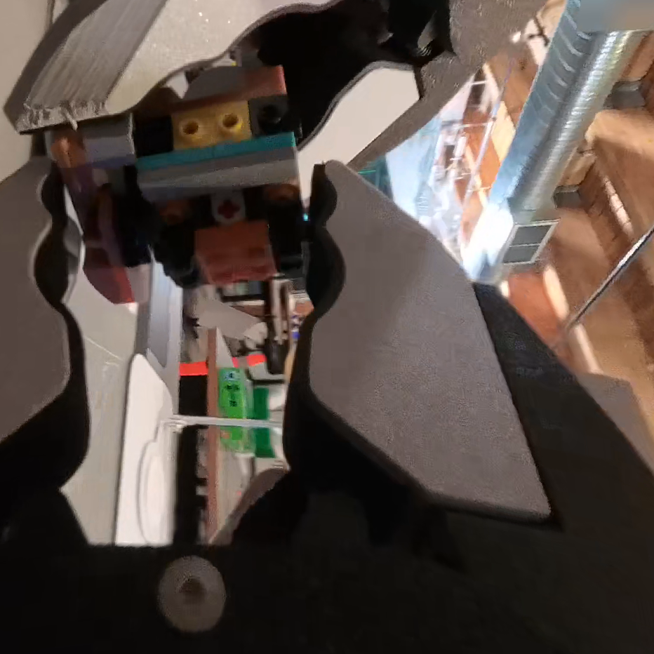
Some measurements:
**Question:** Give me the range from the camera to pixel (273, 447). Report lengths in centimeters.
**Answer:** approx. 225 cm

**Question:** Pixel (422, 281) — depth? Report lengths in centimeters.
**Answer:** approx. 10 cm

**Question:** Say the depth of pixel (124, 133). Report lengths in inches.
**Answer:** approx. 4 in

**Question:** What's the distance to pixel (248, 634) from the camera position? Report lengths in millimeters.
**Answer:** approx. 54 mm

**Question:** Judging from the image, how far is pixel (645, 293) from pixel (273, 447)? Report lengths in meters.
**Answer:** approx. 3.54 m

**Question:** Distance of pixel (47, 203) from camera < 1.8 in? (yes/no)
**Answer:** no

